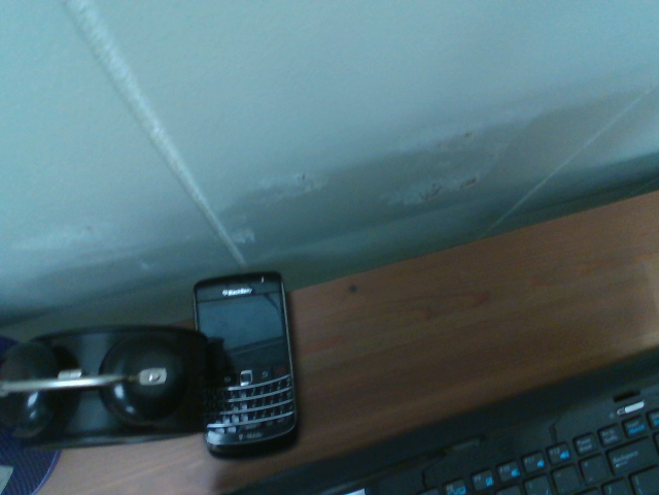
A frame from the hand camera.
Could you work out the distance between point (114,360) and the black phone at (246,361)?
~10.8 cm.
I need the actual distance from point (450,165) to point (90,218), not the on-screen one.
~20.1 cm.
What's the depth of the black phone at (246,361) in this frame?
~40.2 cm.
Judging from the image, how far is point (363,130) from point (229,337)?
~18.3 cm.
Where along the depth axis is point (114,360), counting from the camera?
~31.0 cm.
